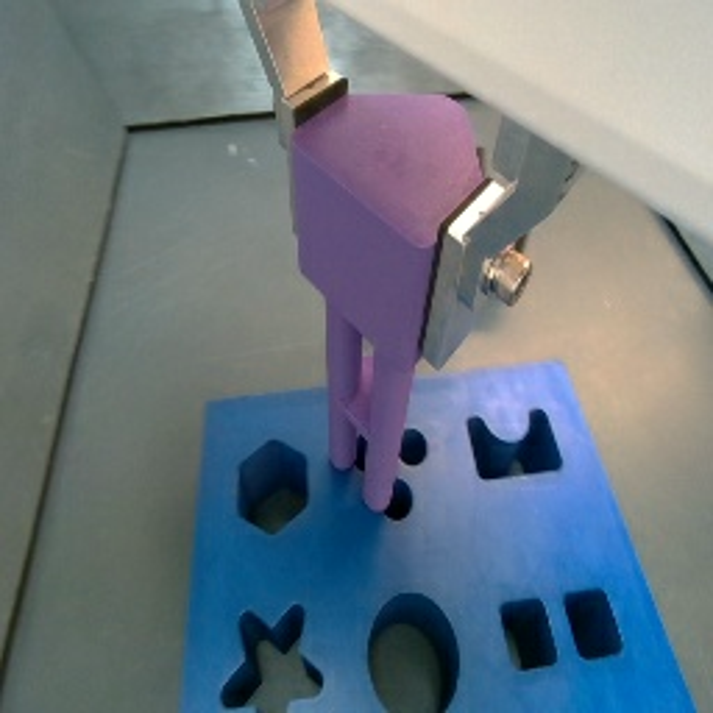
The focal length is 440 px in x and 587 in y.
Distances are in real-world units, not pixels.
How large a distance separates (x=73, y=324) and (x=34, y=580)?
154mm

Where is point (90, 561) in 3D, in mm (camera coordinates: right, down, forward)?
(-162, 95, 272)

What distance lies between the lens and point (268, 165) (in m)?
0.458

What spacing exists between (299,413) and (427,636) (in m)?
0.120

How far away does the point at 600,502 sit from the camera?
236 millimetres

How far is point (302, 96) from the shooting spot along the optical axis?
5.16 inches

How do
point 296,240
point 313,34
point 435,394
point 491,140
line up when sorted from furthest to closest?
point 491,140, point 296,240, point 435,394, point 313,34

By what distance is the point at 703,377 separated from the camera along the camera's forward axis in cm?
33.4

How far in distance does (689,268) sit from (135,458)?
0.478 meters

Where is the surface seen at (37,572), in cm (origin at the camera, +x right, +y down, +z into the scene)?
(-19.4, 10.0, 26.9)

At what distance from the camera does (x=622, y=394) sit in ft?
1.075

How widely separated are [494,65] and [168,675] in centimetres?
27.2

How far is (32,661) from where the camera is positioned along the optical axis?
0.809 ft

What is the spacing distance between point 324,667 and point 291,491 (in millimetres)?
98

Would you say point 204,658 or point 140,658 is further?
point 140,658

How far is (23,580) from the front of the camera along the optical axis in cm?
26.7

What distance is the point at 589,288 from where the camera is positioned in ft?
1.240

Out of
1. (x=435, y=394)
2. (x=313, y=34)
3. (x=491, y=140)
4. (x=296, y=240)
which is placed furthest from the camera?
(x=491, y=140)

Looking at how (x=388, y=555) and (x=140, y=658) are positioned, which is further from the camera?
(x=140, y=658)

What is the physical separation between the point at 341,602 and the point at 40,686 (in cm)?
17.7

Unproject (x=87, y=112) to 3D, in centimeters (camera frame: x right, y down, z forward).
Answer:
(-27.0, -19.2, 44.7)

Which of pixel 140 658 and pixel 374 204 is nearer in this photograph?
pixel 374 204

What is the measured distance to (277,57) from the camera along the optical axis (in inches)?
4.91
